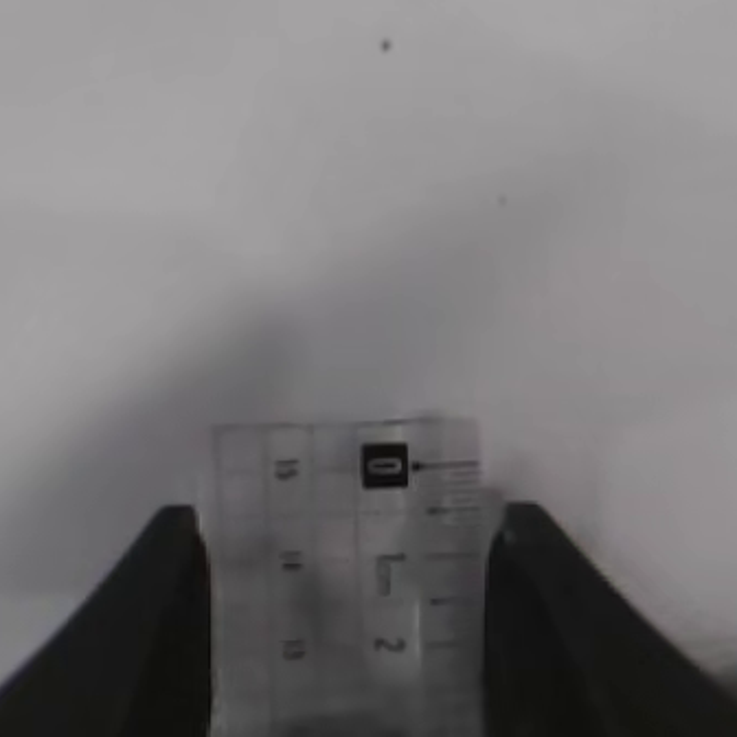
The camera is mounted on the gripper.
Q1. In your own frame, how far and which ways do you need to move to touch the ruler @ (352, 639)?
A1. right: 1 mm, down: 12 mm, back: 3 mm

